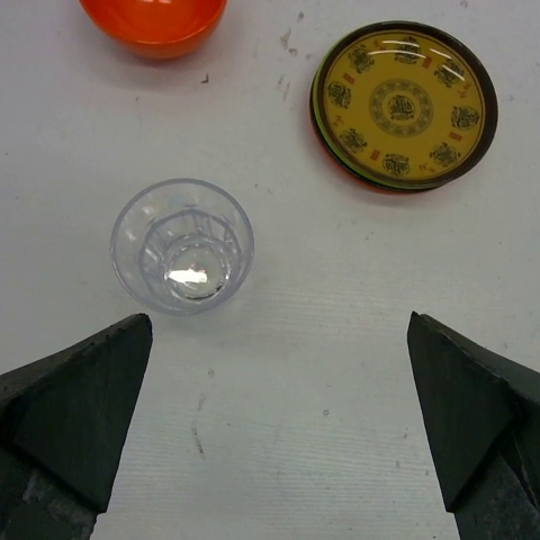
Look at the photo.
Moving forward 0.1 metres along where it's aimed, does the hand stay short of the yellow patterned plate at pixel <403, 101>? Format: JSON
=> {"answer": true}
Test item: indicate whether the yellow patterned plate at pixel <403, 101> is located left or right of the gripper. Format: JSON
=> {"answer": "right"}
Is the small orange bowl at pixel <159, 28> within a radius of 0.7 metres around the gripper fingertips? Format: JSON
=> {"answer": true}
